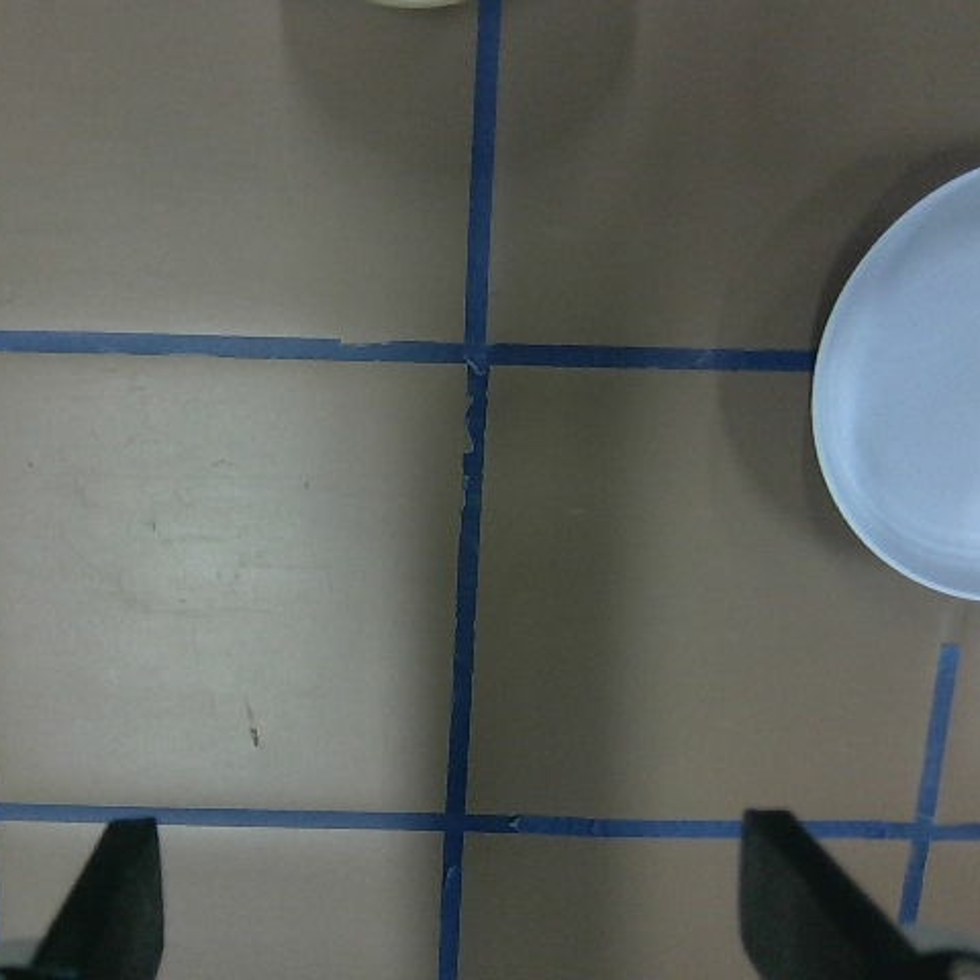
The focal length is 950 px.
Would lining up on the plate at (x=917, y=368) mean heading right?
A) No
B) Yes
B)
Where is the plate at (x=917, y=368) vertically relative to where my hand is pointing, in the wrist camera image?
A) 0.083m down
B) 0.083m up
B)
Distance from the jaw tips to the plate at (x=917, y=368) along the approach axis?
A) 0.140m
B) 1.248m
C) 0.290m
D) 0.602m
C)
